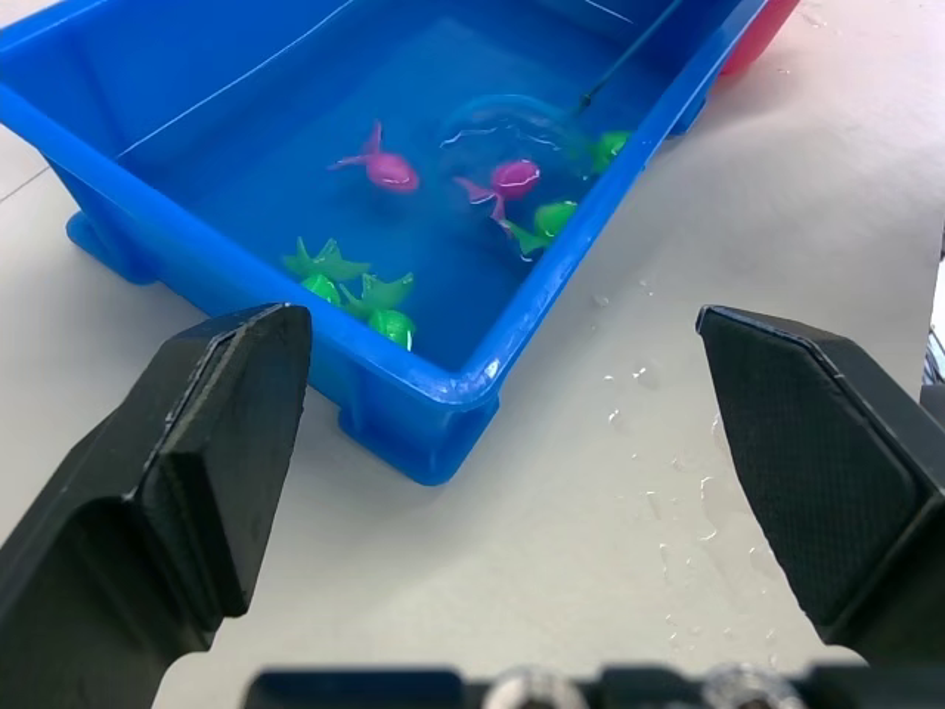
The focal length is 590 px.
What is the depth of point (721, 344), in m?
0.09
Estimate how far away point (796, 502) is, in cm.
7.5
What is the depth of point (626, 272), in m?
0.26
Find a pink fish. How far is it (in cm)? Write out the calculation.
Position in the image: (513, 180)
Edges: (470, 201), (537, 181)
Apparent span = sqrt((537 - 470)^2 + (201 - 181)^2) = 70 px
True span ≈ 3.2 cm
Distance = focal length * true span / apparent span = 590 * 3.2 / 70 = 27.0 cm
